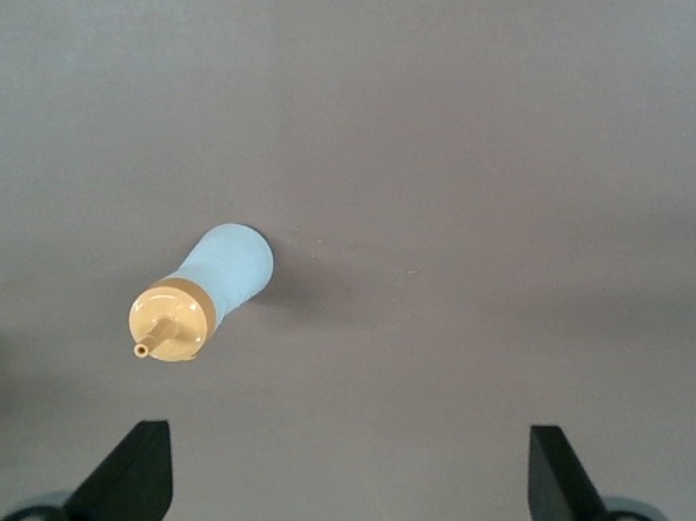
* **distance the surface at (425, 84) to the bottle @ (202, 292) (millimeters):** 251
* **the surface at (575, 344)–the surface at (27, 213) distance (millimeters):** 518
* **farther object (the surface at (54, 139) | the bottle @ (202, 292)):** surface at (54, 139)
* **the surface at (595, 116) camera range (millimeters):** 499
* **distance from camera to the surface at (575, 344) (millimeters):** 556
